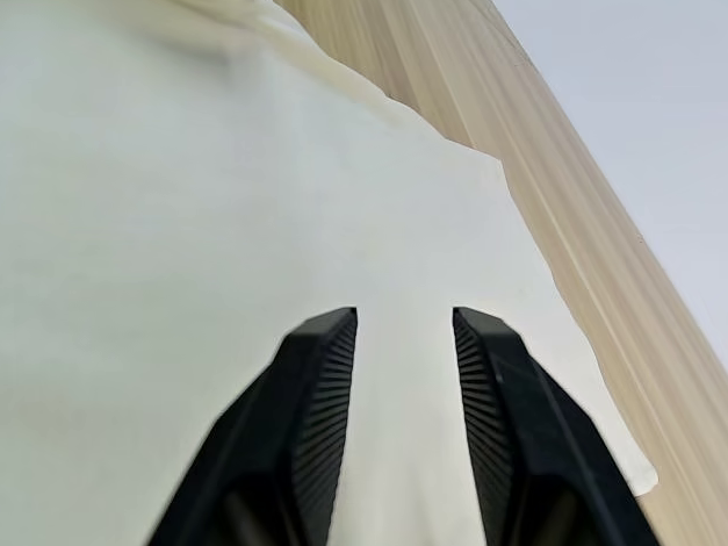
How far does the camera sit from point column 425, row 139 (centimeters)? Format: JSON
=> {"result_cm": 33.2}
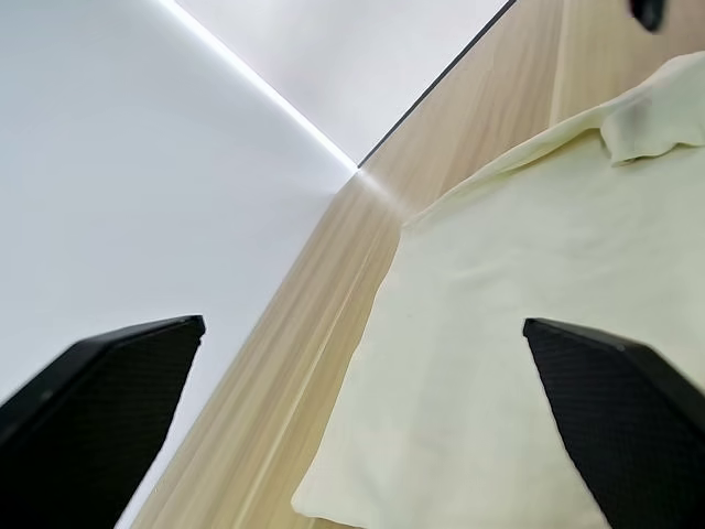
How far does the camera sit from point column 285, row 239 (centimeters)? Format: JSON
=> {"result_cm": 79.2}
